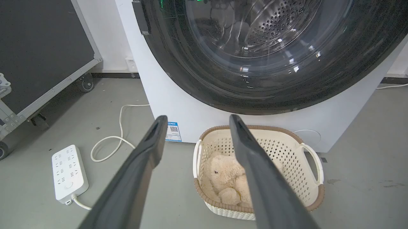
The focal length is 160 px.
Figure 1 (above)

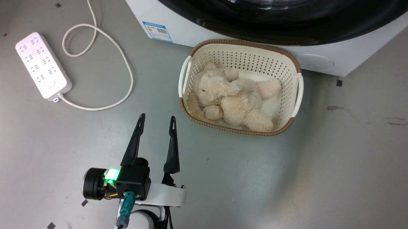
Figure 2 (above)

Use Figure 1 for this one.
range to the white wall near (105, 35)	37 inches
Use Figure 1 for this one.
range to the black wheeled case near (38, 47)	27 inches
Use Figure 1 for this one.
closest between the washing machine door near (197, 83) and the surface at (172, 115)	the washing machine door near (197, 83)
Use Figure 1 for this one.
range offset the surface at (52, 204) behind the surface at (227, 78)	4 inches
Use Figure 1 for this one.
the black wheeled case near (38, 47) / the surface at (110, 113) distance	17 inches
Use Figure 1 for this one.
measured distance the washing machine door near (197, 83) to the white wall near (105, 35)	36 inches
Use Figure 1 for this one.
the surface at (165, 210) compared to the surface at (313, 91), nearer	the surface at (313, 91)
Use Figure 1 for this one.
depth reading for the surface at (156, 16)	12 inches
